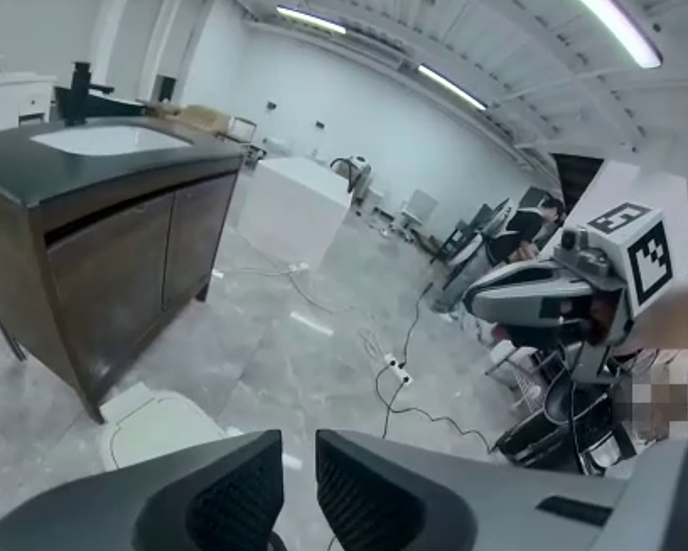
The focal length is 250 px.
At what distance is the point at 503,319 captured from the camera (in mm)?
211

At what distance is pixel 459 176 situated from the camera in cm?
492.2

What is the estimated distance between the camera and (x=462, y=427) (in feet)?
4.606

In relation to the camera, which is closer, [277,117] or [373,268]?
[373,268]

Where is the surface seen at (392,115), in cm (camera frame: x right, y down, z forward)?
(96.8, -300.6, 453.9)

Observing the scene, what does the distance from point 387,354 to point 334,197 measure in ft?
3.666

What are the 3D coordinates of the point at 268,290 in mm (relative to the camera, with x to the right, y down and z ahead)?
(-455, 88, 1503)

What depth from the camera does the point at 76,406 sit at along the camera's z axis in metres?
0.479

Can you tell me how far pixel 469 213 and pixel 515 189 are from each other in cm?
109.7

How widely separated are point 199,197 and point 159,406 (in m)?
0.592

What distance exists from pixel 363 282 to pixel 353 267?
0.227 meters

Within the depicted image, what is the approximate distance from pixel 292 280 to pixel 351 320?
488 millimetres

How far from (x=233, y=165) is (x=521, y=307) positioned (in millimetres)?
895

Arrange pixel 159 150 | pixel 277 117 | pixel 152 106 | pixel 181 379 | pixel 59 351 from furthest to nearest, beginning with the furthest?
pixel 277 117, pixel 152 106, pixel 181 379, pixel 159 150, pixel 59 351

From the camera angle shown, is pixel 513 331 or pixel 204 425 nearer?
pixel 513 331

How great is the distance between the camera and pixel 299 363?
1171 millimetres

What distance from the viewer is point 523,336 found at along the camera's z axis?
0.747ft

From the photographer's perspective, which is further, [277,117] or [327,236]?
[277,117]

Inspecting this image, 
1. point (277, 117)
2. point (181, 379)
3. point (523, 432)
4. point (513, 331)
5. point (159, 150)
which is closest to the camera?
point (513, 331)

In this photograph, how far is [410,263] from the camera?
3.592 meters

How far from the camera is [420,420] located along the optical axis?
1.272 meters

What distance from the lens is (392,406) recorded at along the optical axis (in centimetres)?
124.5

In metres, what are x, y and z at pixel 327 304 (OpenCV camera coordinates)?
(-0.106, 0.193, 1.711)
